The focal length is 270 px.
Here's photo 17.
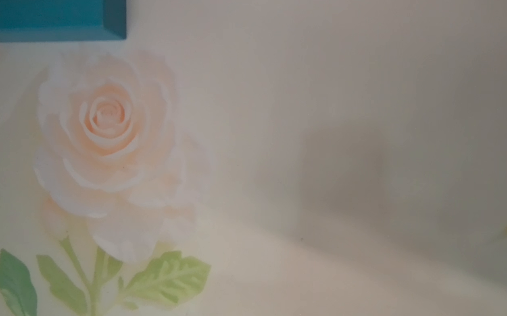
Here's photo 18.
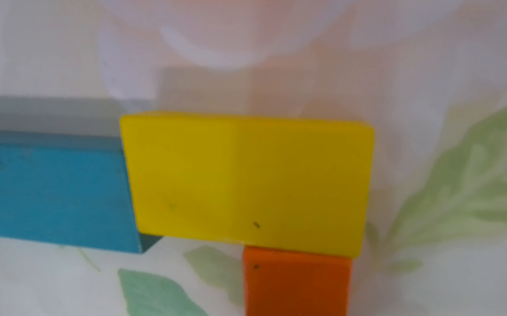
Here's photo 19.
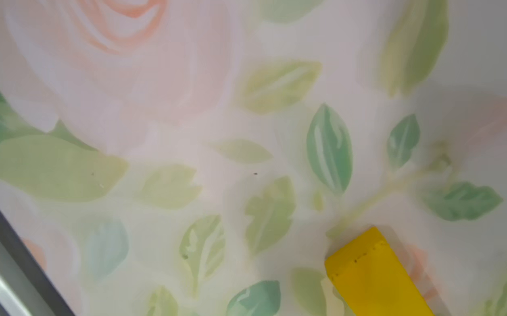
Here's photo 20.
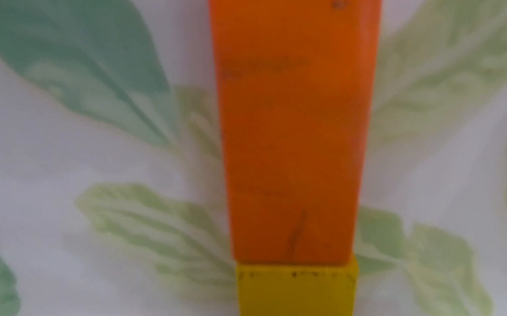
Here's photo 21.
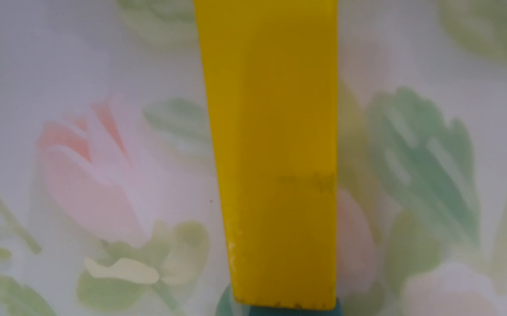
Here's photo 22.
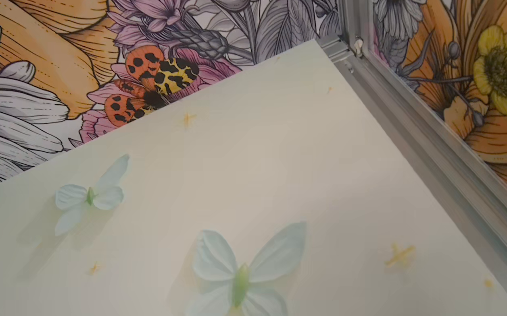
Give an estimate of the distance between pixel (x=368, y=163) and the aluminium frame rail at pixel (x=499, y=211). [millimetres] around 111 millimetres
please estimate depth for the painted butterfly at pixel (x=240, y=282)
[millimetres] around 217 millimetres
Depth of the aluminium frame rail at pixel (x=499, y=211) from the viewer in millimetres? around 191 millimetres
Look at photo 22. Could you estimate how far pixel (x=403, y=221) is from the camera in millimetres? around 195 millimetres
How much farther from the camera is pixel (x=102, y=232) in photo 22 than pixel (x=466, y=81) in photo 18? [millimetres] 264 millimetres
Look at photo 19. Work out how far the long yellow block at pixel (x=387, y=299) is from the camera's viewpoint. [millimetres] around 116 millimetres
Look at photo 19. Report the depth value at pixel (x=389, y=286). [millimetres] around 114 millimetres
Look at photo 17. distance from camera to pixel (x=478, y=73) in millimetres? around 107 millimetres
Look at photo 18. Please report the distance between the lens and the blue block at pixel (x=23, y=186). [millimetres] around 87 millimetres
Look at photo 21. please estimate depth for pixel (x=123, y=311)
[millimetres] around 112 millimetres
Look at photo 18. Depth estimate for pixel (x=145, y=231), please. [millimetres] around 78 millimetres
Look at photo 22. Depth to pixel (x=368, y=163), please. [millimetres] around 238 millimetres
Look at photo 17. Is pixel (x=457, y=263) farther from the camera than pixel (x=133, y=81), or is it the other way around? pixel (x=133, y=81)
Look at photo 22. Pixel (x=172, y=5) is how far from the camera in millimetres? around 367 millimetres
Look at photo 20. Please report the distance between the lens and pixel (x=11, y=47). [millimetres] around 70 millimetres
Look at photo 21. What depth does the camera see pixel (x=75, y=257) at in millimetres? around 110 millimetres
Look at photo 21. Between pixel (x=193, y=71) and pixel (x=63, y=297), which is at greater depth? pixel (x=63, y=297)
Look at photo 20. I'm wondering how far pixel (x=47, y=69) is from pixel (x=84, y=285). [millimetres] around 60 millimetres
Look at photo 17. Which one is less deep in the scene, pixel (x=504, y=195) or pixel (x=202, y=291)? pixel (x=504, y=195)
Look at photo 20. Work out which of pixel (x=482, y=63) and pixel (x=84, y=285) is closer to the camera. pixel (x=482, y=63)
